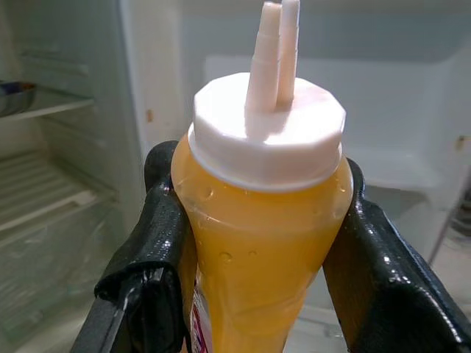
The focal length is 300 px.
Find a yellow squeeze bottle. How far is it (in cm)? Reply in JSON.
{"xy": [262, 176], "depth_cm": 5.9}
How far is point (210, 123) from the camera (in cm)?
6.1
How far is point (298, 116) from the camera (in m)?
0.062
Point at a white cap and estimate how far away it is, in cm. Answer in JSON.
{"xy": [285, 151], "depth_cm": 5.7}
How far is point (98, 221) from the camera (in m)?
0.585
